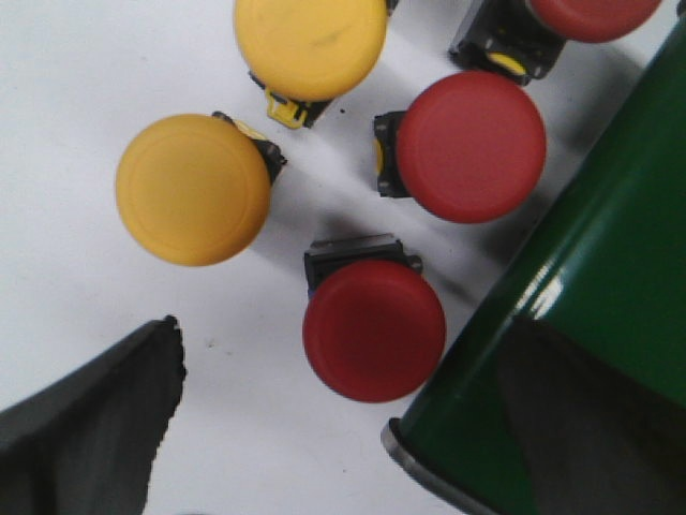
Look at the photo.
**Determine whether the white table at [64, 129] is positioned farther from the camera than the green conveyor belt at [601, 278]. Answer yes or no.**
yes

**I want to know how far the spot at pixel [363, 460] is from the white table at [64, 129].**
178 mm

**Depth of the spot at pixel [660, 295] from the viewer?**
145 mm

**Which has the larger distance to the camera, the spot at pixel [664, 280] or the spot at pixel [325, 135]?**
the spot at pixel [325, 135]

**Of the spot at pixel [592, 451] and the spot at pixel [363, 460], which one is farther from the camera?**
the spot at pixel [363, 460]

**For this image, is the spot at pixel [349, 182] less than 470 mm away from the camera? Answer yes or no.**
yes

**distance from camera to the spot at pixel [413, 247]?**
211 mm

